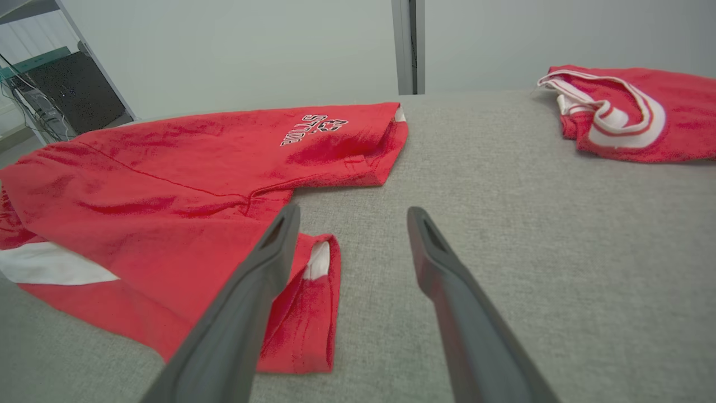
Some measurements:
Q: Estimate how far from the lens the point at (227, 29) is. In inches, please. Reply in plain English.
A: The distance from the camera to the point at (227, 29) is 27.6 in.
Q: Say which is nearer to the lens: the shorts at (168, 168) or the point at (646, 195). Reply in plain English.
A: From the camera's viewpoint, the closer of the shorts at (168, 168) and the point at (646, 195) is the point at (646, 195).
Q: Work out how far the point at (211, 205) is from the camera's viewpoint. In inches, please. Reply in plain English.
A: From the viewpoint of this photo, the point at (211, 205) is 8.1 in away.
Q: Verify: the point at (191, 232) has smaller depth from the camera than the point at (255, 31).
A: yes
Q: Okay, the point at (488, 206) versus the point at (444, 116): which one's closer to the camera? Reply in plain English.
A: Checking the point at (488, 206) against the point at (444, 116), the one with less depth is the point at (488, 206).
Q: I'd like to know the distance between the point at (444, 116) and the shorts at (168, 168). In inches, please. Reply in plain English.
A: The 3D distance between the point at (444, 116) and the shorts at (168, 168) comes to 11.2 in.
